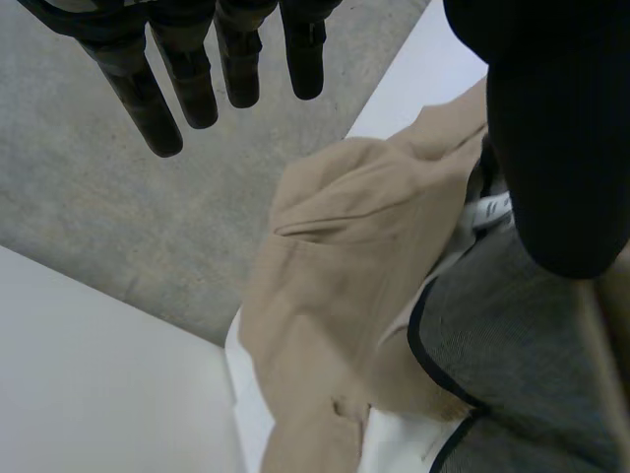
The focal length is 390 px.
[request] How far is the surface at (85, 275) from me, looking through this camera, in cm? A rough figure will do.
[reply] 47 centimeters
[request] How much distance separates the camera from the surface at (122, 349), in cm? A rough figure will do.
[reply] 41 centimeters
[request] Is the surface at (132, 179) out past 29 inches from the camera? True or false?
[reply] false
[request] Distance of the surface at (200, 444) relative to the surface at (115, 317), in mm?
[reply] 181 millimeters
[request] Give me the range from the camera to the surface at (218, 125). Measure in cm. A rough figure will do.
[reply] 49 centimeters
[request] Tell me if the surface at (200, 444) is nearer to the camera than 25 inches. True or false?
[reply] true
